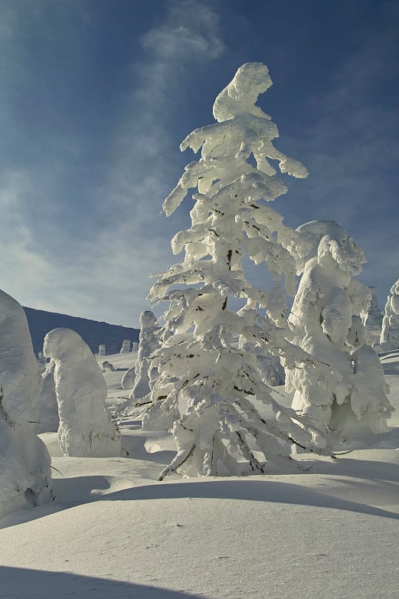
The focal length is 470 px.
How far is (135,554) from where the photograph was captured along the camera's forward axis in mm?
2888

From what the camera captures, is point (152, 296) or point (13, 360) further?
point (152, 296)

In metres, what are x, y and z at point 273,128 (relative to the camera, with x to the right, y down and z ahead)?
(1.18, -2.75, 7.54)

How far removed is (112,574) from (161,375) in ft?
16.0

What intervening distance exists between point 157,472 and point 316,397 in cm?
484

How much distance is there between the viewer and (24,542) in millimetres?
3589

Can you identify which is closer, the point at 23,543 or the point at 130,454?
the point at 23,543

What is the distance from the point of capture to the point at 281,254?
278 inches

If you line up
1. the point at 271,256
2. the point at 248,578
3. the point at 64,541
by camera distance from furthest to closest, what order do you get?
the point at 271,256, the point at 64,541, the point at 248,578

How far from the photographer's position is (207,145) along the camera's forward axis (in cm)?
804

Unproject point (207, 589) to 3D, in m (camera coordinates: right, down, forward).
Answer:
(0.04, 1.36, 2.20)

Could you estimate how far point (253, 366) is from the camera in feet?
24.5

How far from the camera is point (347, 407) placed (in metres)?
11.5

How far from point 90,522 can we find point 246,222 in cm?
507

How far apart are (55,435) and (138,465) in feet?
15.8

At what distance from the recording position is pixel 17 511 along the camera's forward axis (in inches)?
212

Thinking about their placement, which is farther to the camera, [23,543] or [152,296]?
[152,296]

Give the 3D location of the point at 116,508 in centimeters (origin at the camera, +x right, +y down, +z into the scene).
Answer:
(-74, 184, 413)

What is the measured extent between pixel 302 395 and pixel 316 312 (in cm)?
209

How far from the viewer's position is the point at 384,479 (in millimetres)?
5836

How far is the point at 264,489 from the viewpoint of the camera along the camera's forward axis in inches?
177

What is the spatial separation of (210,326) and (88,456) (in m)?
4.77

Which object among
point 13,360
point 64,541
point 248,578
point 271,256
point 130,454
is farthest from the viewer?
point 130,454
